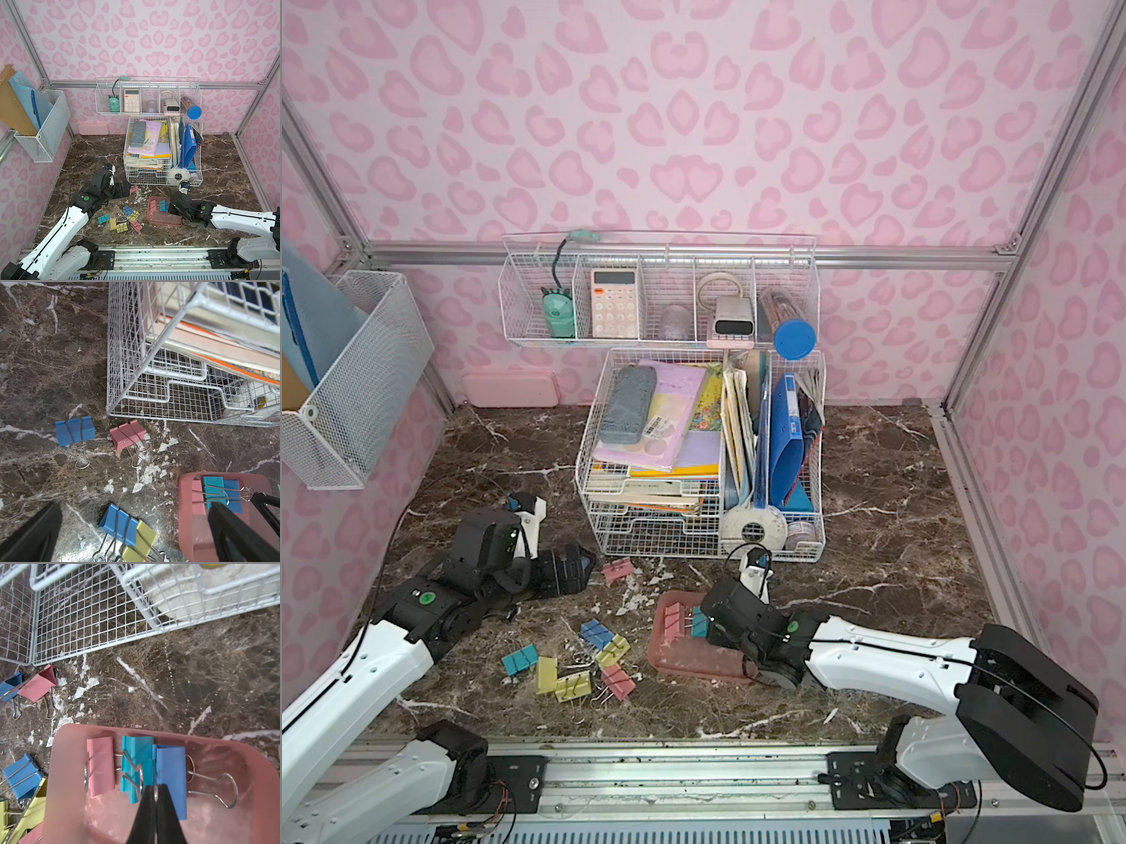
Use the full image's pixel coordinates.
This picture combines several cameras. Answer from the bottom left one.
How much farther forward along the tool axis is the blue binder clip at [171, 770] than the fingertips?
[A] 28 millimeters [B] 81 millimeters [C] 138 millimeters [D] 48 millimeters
A
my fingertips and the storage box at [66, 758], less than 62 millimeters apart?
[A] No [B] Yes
A
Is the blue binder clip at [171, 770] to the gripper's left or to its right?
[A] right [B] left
A
